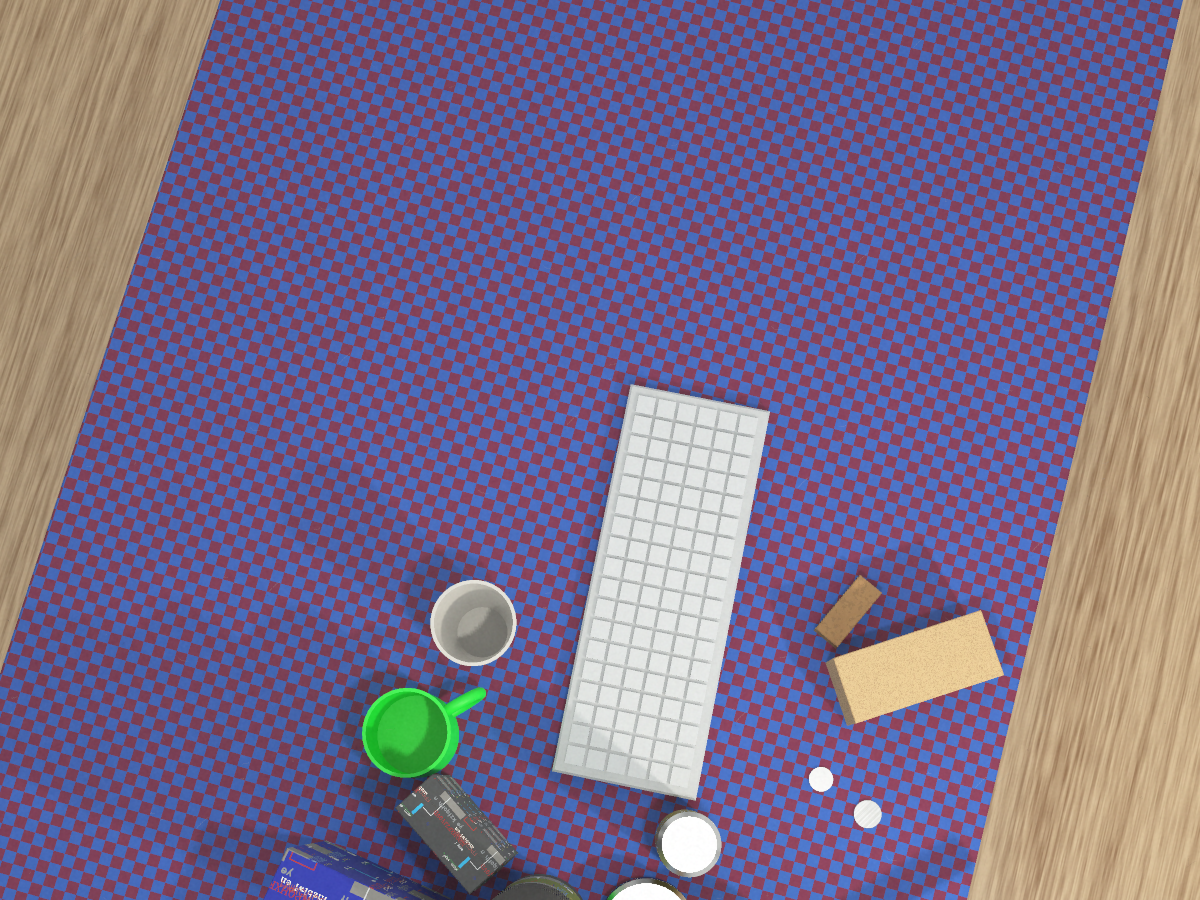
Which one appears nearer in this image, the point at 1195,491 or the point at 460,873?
the point at 460,873

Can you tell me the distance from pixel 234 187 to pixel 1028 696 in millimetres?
1237

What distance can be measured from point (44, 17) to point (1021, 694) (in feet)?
5.22

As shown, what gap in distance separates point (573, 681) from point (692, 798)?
0.15 meters

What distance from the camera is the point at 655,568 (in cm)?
174.8

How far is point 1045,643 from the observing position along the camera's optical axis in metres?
2.49

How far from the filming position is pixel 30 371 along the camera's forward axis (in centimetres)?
256.9

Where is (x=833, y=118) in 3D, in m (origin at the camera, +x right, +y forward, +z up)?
(0.221, 1.834, 0.314)

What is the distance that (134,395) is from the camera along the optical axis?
1799 mm

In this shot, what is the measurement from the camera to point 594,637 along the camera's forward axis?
5.707 ft

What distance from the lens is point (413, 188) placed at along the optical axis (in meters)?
1.83

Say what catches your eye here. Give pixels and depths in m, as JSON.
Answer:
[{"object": "cup", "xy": [473, 623], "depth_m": 1.755}, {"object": "coin", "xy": [820, 779], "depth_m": 1.728}]

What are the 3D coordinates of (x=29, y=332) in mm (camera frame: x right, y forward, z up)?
(-758, 2578, 156)

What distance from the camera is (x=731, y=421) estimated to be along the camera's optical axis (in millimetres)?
1769

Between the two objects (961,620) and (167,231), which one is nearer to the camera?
(961,620)

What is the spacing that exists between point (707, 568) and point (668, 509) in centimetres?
6.4

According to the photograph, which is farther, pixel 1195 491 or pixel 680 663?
pixel 1195 491

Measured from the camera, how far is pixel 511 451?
178.5cm
